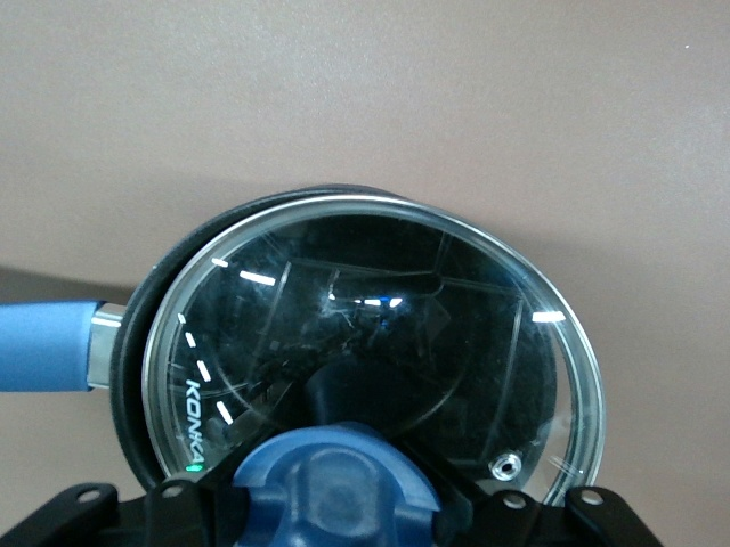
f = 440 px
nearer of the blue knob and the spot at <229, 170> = the blue knob
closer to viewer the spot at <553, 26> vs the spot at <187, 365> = the spot at <187, 365>
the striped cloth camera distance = not visible
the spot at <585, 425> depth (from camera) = 17.2 centimetres
